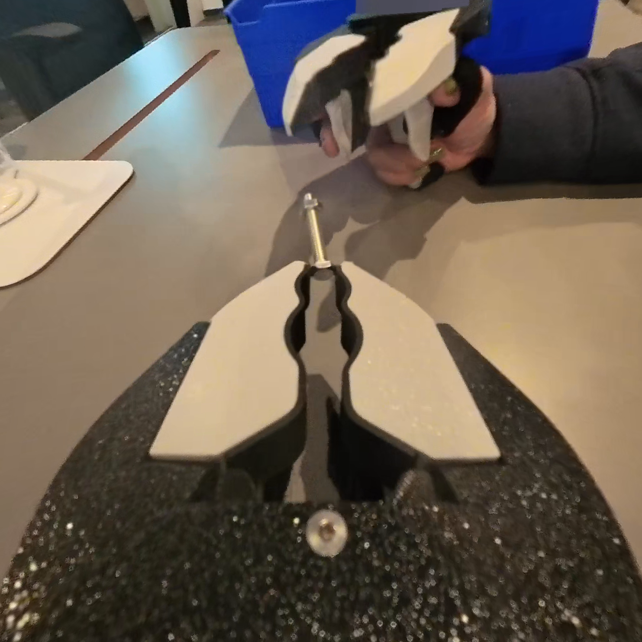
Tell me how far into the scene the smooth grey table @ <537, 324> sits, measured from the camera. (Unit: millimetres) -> 181 millimetres
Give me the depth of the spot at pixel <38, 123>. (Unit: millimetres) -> 445 millimetres
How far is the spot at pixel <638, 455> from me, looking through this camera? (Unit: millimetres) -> 143 millimetres
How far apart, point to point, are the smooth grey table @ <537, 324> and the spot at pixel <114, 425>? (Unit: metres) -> 0.189 metres
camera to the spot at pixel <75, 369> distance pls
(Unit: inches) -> 8.1 inches
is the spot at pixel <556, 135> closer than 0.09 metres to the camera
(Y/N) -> N
